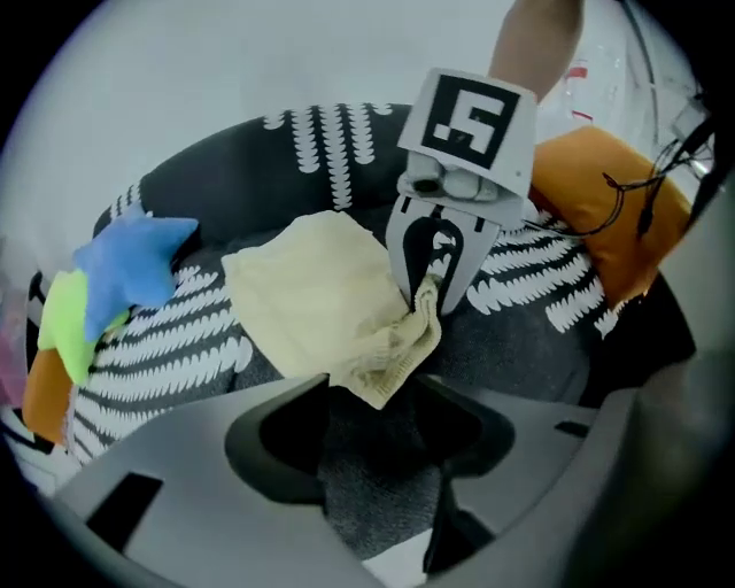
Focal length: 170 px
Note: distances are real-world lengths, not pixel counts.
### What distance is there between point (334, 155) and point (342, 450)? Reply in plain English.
The distance from point (334, 155) to point (342, 450) is 20.1 inches.

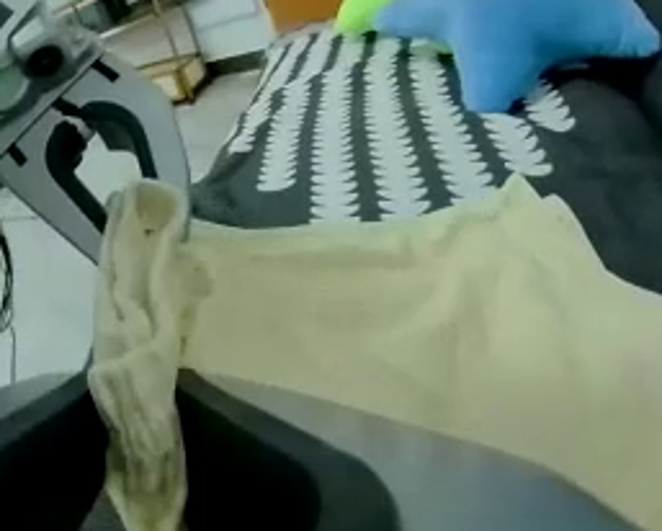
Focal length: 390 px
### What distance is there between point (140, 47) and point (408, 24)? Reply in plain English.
The distance from point (140, 47) to point (408, 24) is 65.1 inches.

